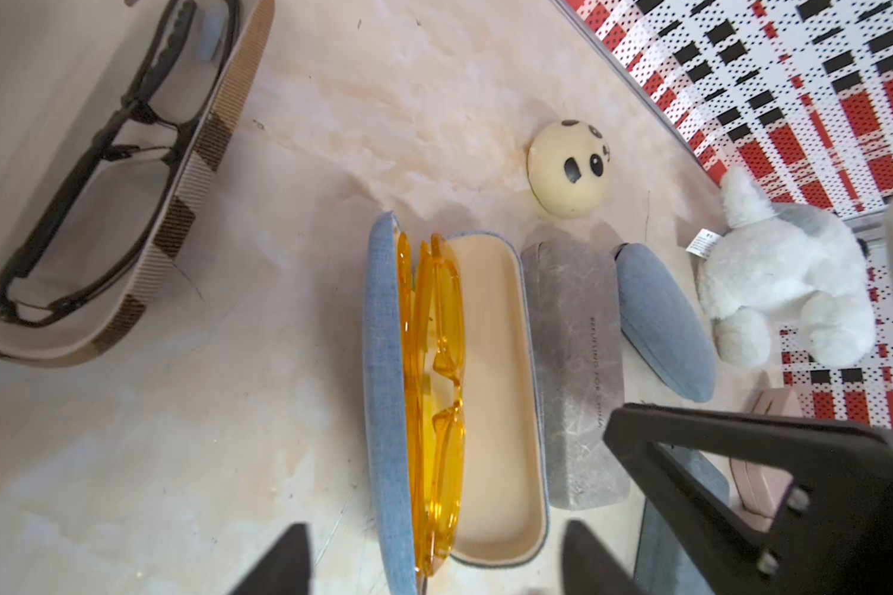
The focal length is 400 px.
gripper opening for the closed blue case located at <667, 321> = 59 millimetres
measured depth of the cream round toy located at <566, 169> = 279 millimetres
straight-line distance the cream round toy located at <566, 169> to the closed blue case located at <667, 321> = 144 millimetres
